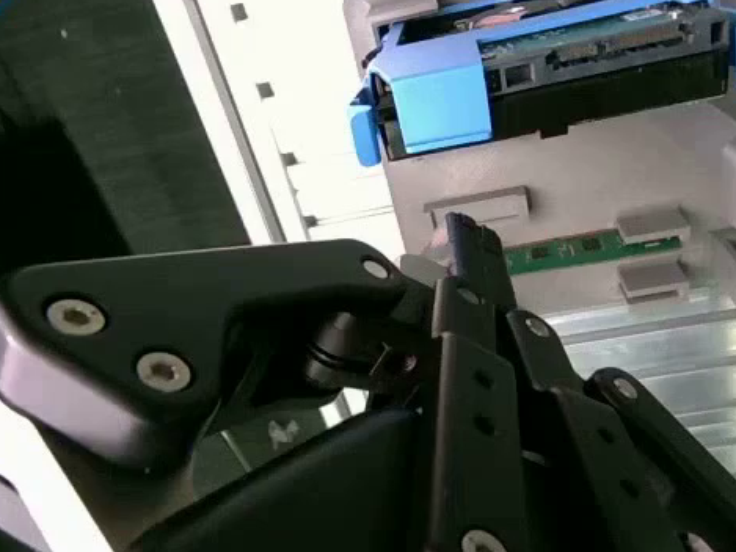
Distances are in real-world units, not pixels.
The estimated distance from point <614, 336> to point <678, 475> is 31.3 centimeters.
The range from the camera to point <391, 301> is 11.4 centimeters.
From the lens, point <465, 375> is about 9.3 centimeters away.
